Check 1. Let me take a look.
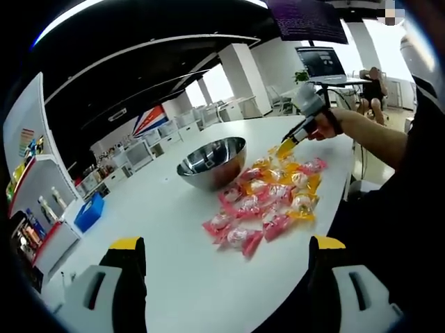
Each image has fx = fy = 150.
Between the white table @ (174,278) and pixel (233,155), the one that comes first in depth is the white table @ (174,278).
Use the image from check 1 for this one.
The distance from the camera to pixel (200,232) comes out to 27.8 centimetres.
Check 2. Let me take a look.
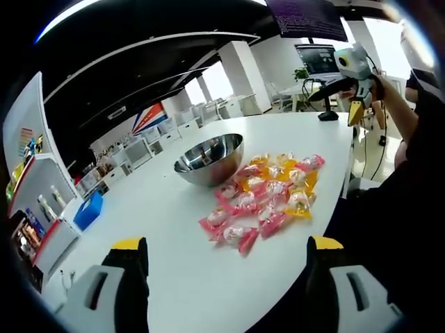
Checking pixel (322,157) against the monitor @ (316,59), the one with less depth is pixel (322,157).
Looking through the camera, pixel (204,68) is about 500.8 centimetres away.
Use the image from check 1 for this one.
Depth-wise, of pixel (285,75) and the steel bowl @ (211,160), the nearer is the steel bowl @ (211,160).
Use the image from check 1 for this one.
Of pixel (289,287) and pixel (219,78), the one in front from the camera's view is pixel (289,287).
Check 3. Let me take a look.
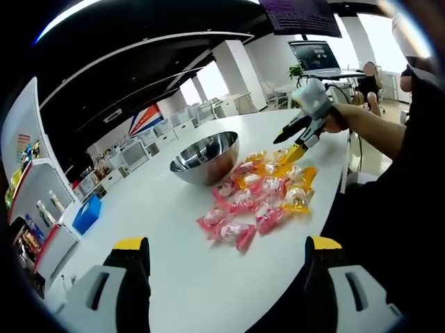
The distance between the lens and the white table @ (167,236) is 28.1 centimetres.
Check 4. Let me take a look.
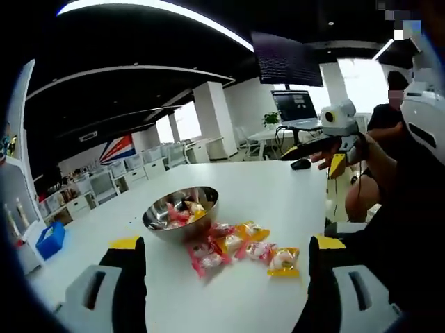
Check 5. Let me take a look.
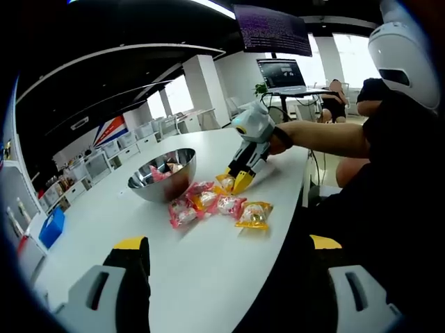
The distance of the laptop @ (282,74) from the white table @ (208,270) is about 105.5 centimetres.
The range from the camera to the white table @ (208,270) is 17.4 centimetres.
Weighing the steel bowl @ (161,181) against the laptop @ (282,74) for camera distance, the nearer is the steel bowl.
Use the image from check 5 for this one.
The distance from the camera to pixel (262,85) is 243.8 centimetres.
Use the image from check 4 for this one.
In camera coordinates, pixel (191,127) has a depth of 543.6 centimetres.
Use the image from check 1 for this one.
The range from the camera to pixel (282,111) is 234.2 centimetres.
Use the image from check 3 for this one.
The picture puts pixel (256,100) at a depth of 394.7 centimetres.
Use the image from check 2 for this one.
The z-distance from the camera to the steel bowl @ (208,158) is 43.1 centimetres.
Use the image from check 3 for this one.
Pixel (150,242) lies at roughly 27.8 centimetres from the camera.
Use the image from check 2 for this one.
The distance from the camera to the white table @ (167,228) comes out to 30.7 centimetres.
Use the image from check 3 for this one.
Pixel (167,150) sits 100.6 centimetres from the camera.
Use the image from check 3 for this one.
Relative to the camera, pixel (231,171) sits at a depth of 41.0 centimetres.
